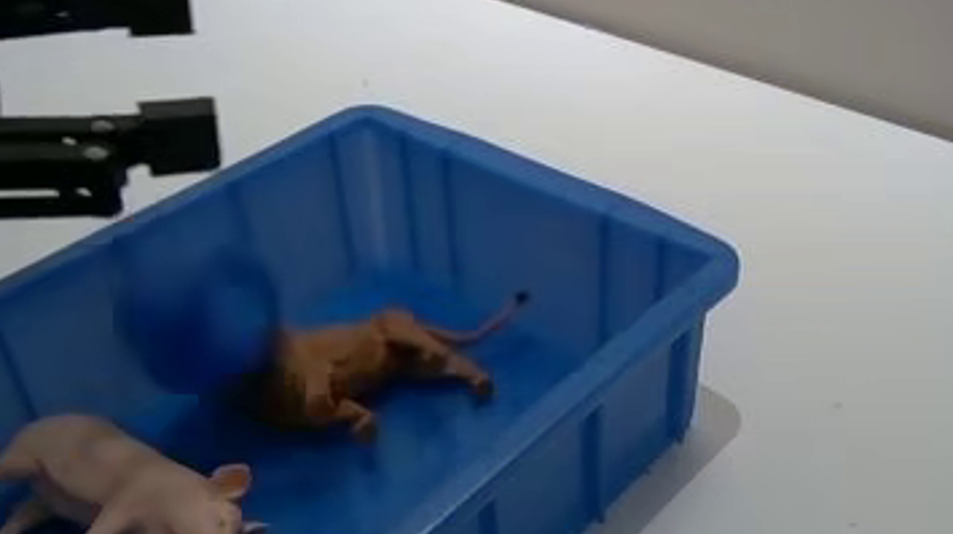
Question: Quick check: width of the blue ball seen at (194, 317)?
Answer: 5.8 cm.

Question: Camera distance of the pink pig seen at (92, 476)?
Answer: 31.7 cm.

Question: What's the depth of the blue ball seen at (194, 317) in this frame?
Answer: 37.9 cm.

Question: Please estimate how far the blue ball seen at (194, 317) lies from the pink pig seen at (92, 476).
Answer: 7.9 cm.

